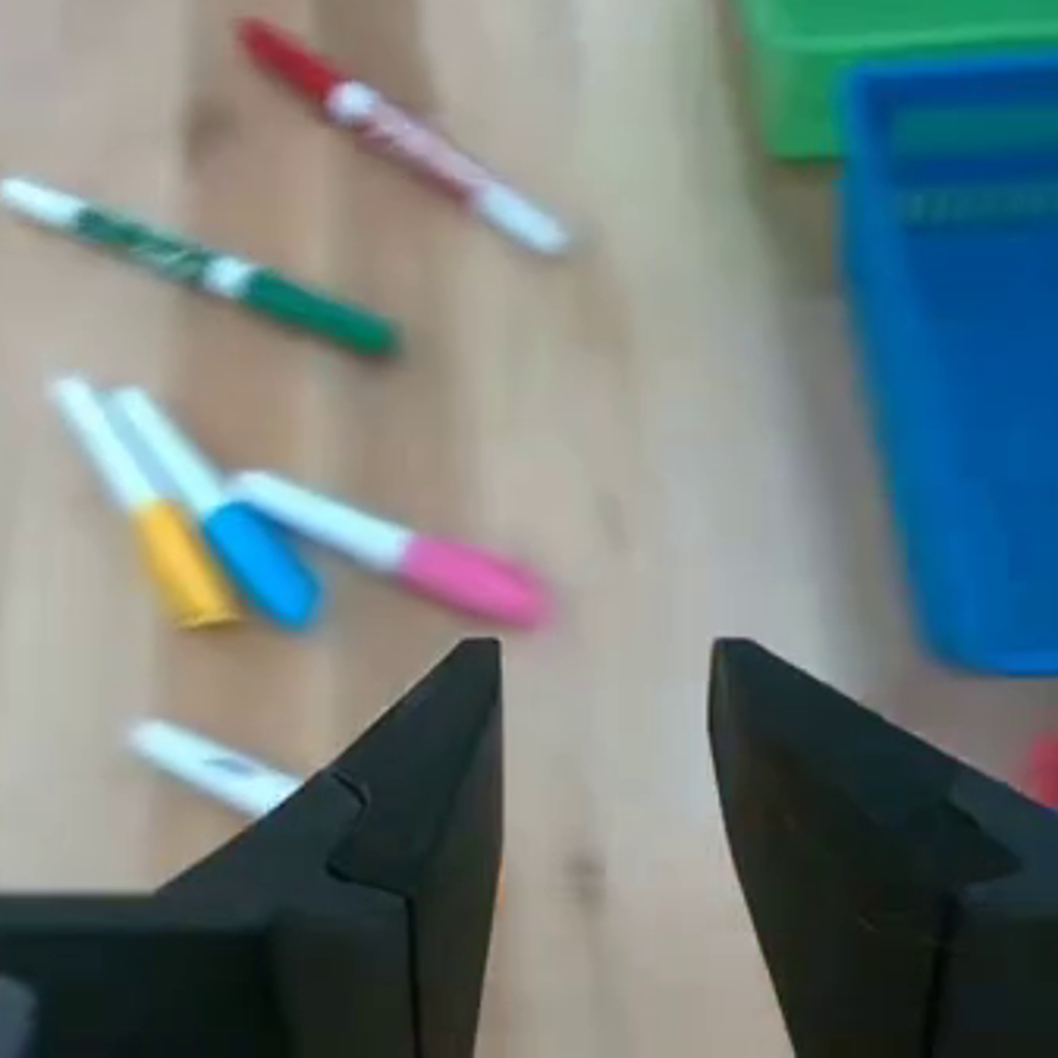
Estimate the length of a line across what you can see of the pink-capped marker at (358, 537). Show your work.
Physical span ≈ 8.8 cm
Edge pixels: (231, 489), (545, 607)
Span in the image = √((545 − 231)² + (607 − 489)²) = 335 px
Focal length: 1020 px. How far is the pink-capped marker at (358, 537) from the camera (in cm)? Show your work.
Depth = focal length × physical span / span in the image = 1020 × 8.8 / 335 = 26.8 cm
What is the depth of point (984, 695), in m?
0.247
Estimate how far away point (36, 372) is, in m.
0.294
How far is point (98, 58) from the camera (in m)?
0.340
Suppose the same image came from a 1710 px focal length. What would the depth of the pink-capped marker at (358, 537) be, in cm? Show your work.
Depth = focal length × physical span / span in the image = 1710 × 8.8 / 335 = 44.9 cm
